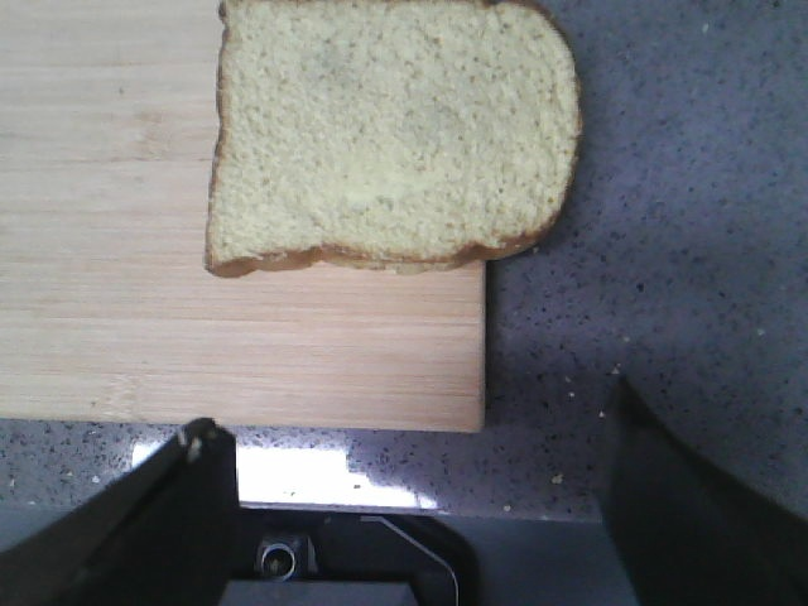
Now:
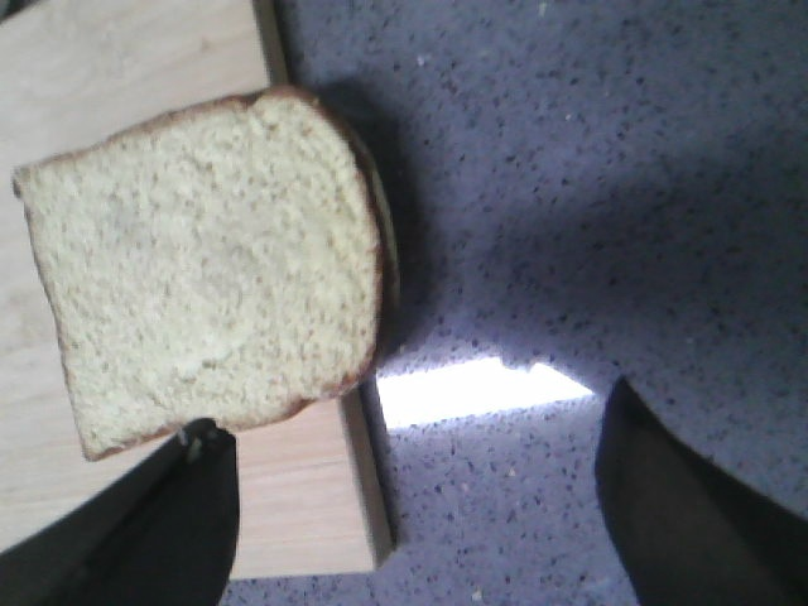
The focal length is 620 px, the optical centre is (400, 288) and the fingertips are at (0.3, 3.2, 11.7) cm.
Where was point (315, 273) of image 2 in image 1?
[517, 144]
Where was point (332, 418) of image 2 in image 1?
[473, 284]
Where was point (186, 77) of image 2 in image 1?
out of view
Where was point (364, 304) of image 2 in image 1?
[556, 178]
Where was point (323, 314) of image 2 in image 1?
[516, 179]
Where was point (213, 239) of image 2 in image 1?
[425, 97]
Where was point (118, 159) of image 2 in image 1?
[345, 14]
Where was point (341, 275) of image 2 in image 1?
[541, 151]
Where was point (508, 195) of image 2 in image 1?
[656, 148]
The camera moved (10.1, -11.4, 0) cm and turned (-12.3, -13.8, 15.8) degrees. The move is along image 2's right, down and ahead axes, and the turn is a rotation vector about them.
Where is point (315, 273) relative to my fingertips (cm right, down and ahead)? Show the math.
In image 1: (517, 144)
Lens distortion: small
With the camera's turn undone = (517, 144) rotated by (12.3, 13.8, -15.8) degrees = (626, -77)
Shift in y = -77 − 273 = -350 px
Pixels from centre = -77 − 288 = -365 px
Depth = (focal length × move down − pixels from centre × move ahead) ÷ shift = (620 × (-11.4) − (-365) × 0) ÷ (-350) = (-7068 − 0) ÷ (-350) = -7068 ÷ (-350) = 20.2 cm
Right of the camera = (x − centre x) × depth ÷ focal length = (315 − 400) × 20.2 ÷ 620 = -2.8 cm
Down from the camera = (y − centre y) × depth ÷ focal length = (273 − 288) × 20.2 ÷ 620 = -0.5 cm
Offset = (right, down, depth) − fingertips = (-2.8, -0.5, 20.2) − (0.3, 3.2, 11.7) = (-3.1, -3.7, 8.5) cm
Between the fingers? no
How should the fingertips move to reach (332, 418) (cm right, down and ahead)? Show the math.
In image 1: (473, 284)
Lens distortion: small
With the camera's turn undone = (473, 284) rotated by (12.3, 13.8, -15.8) degrees = (611, 102)
Shift in y = 102 − 418 = -316 px
Pixels from centre = 102 − 288 = -186 px
Depth = (focal length × move down − pixels from centre × move ahead) ÷ shift = (620 × (-11.4) − (-186) × 0) ÷ (-316) = (-7068 − 0) ÷ (-316) = -7068 ÷ (-316) = 22.4 cm
Right of the camera = (x − centre x) × depth ÷ focal length = (332 − 400) × 22.4 ÷ 620 = -2.5 cm
Down from the camera = (y − centre y) × depth ÷ focal length = (418 − 288) × 22.4 ÷ 620 = 4.7 cm
Offset = (right, down, depth) − fingertips = (-2.5, 4.7, 22.4) − (0.3, 3.2, 11.7) = (-2.8, 1.5, 10.7) cm
Between the fingers? no
